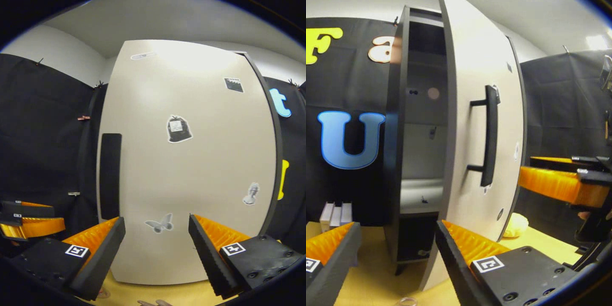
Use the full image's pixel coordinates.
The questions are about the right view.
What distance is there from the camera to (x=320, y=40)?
1.511 feet

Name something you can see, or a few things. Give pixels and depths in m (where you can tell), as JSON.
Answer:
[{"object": "bare inner shelf", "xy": [420, 197], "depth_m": 0.438}, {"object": "black bar handle", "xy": [489, 136]}, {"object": "dark cabinet", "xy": [399, 126], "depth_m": 0.317}]

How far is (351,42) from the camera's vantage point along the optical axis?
567 mm

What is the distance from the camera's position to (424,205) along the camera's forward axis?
38.4 cm

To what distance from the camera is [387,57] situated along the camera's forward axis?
2.288 ft

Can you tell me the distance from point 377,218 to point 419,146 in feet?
1.56

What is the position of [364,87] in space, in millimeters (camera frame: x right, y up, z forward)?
(-419, 351, 640)

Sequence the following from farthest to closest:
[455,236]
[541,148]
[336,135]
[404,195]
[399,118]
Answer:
[541,148]
[336,135]
[404,195]
[399,118]
[455,236]

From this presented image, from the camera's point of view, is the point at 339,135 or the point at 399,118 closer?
the point at 399,118

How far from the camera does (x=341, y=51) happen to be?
0.54 m

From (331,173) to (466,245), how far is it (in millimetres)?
729

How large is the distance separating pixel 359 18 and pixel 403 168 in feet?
3.40

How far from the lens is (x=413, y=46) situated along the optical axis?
0.53 meters

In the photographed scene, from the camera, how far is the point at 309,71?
462 mm

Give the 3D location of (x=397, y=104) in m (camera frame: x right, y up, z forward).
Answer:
(-0.127, 0.118, 0.327)

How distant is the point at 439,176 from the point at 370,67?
68.2cm

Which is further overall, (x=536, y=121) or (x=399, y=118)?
(x=536, y=121)

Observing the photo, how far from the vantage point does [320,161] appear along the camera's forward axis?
1.786 feet
